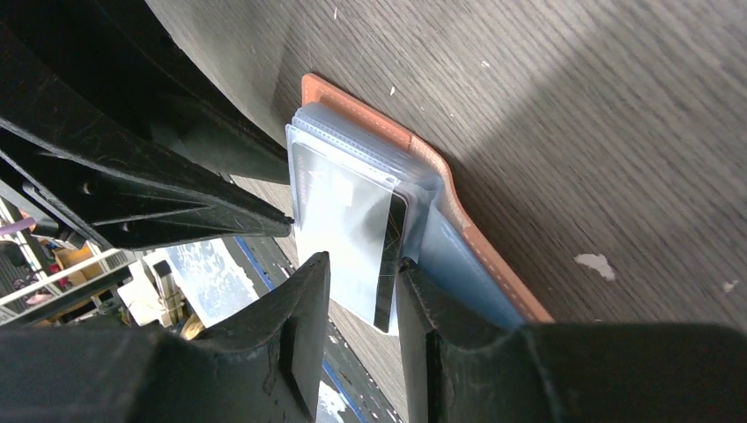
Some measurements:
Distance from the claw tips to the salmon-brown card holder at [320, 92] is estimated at 7 centimetres.
